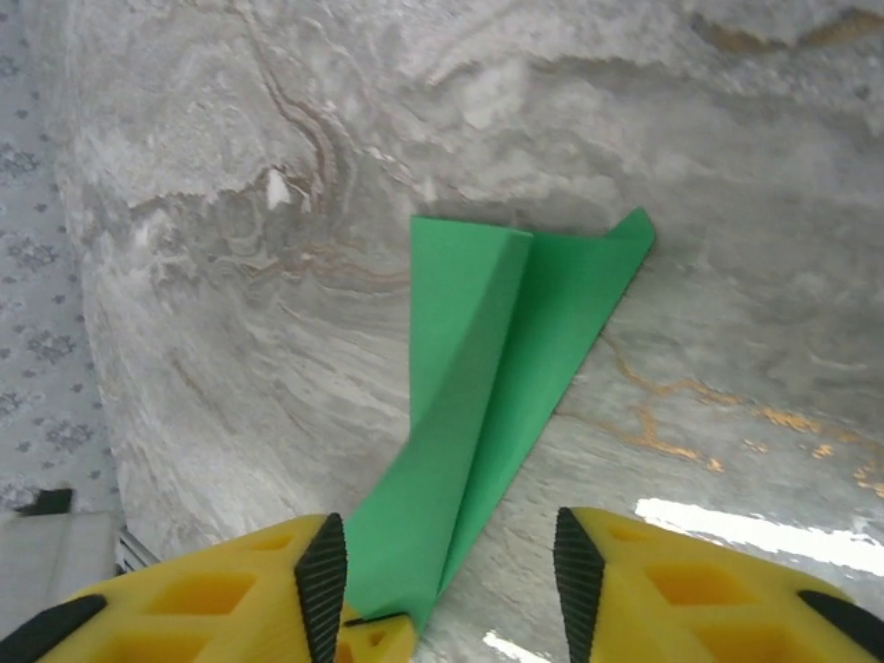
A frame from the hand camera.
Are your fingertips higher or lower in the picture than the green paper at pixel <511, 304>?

lower

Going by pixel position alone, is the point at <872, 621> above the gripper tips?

no

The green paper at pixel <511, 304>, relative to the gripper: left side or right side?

right

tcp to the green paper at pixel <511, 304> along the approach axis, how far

approx. 0.07 metres

